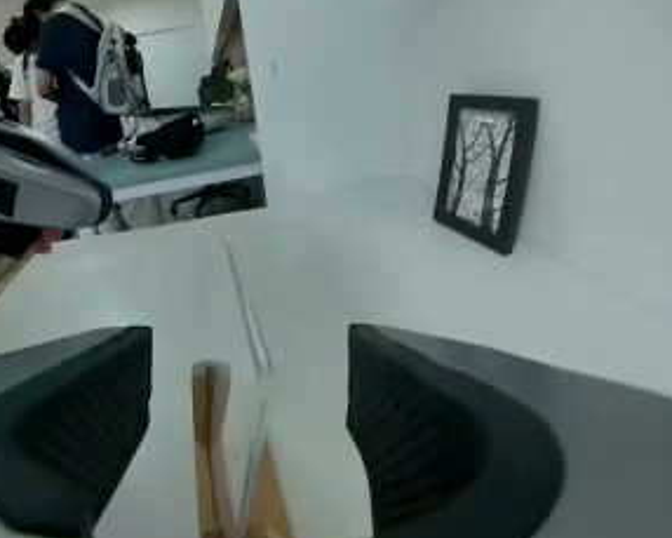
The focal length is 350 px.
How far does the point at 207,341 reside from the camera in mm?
296

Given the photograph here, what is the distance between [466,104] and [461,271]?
181mm

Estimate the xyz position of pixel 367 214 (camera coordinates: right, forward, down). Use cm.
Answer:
(4.4, 48.7, -7.1)

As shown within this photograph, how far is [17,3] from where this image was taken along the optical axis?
236.4 centimetres

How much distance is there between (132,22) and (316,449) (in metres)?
5.153

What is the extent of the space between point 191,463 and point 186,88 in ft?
16.064

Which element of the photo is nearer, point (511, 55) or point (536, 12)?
point (536, 12)

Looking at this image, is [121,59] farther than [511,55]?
Yes

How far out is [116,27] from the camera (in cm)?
98.3

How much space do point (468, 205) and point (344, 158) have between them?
0.745 feet

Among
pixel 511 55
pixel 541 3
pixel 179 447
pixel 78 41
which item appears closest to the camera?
pixel 179 447

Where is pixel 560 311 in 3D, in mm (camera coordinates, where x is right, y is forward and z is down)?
(187, 298, 43)

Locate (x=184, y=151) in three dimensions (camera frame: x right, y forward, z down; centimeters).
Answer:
(-45.7, 97.1, -34.5)

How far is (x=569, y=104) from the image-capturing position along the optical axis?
0.273m

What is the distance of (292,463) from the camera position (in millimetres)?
206

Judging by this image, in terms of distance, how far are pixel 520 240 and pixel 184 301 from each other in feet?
1.148

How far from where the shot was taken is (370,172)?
22.74 inches

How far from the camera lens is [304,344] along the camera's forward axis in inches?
11.76

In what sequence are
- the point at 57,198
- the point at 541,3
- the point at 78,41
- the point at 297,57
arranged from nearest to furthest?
the point at 57,198 < the point at 541,3 < the point at 297,57 < the point at 78,41

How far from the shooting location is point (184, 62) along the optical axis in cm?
381.1

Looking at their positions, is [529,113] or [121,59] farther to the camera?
[121,59]

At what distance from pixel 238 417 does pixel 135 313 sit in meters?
0.161

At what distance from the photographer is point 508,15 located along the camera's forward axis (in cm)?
28.4
